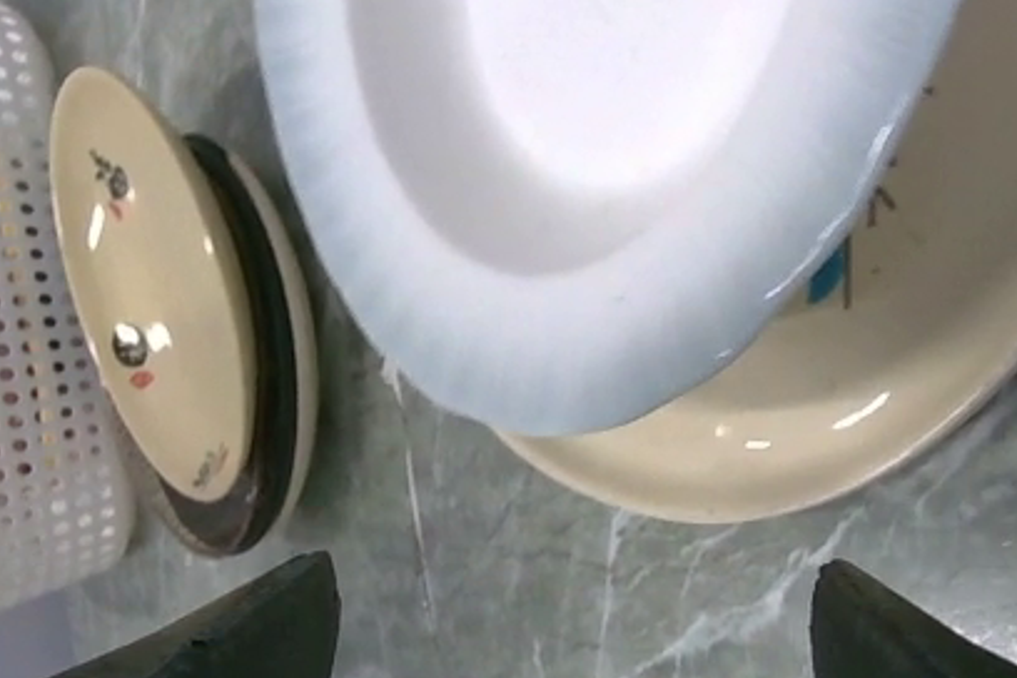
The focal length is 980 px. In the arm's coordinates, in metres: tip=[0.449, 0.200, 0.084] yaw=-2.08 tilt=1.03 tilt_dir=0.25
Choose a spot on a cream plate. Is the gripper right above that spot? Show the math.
Cream plate: at (148, 253)
Spot straight below the gripper: (781, 524)
Offset right in the image ≈ -0.282 m
Offset up in the image ≈ 0.050 m
Image right, in the arm's axes = (cos(yaw), sin(yaw)) = (cos(-2.08), sin(-2.08)) = (-0.487, -0.873)
Image up, in the arm's axes = (-sin(yaw), cos(yaw)) = (0.873, -0.487)
Move = offset right × image right + offset up × image up = -0.282 × (-0.487, -0.873) + 0.050 × (0.873, -0.487) = (0.181, 0.222) m
New position = tip + move = (0.449, 0.200) + (0.181, 0.222) = (0.630, 0.422) m
Distance to move = √(0.181² + 0.222²) = 0.286 m
Lined up (within 0.02 m)? 0.286 ≥ 0.02, so no
